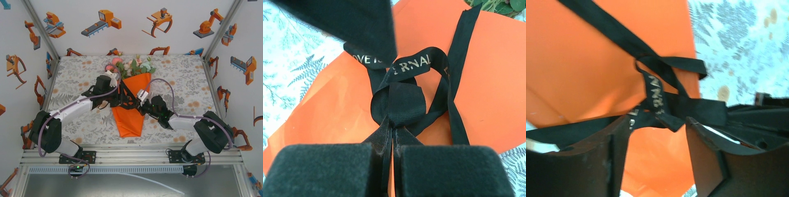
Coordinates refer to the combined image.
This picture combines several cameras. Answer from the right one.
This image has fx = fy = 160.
Operator: What's the remaining forward stroke to the ribbon at pixel (655, 92) (metres)? Format: JSON
Robot: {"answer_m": 0.032}
Operator: Q: lateral offset of the ribbon at pixel (655, 92) from the end effector's fingertips. Measure in metres. Format: JSON Use signs: + is right.
Robot: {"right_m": -0.002}
